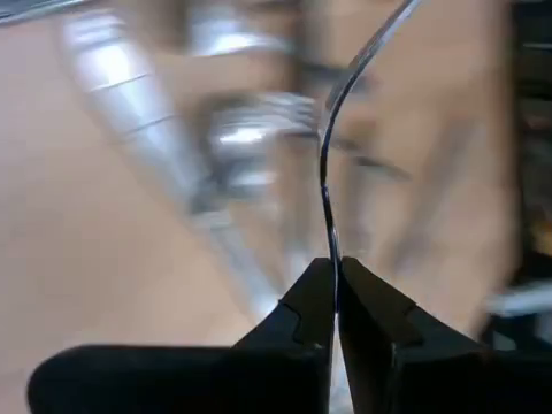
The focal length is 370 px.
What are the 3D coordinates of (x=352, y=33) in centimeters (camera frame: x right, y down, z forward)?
(5.7, -12.8, 27.4)

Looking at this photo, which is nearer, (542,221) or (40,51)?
(40,51)

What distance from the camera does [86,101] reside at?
0.156 m

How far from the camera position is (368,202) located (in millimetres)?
302

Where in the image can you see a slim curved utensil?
(323, 167)

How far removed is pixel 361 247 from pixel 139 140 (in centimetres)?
19.4

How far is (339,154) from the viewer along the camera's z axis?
0.894 ft

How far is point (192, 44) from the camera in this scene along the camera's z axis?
0.186 m

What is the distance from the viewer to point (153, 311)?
18.2 cm

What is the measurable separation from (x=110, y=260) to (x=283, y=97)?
13.5 centimetres

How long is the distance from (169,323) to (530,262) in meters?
0.610

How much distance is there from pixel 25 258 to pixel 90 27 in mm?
96

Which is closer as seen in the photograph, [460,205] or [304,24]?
[304,24]

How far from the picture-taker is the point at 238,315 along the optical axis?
218 mm

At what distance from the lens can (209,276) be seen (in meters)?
0.203

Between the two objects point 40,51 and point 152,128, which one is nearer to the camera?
point 40,51

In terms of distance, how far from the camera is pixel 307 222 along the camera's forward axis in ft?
0.832

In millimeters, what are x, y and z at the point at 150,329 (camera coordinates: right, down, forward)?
(-61, 60, 182)
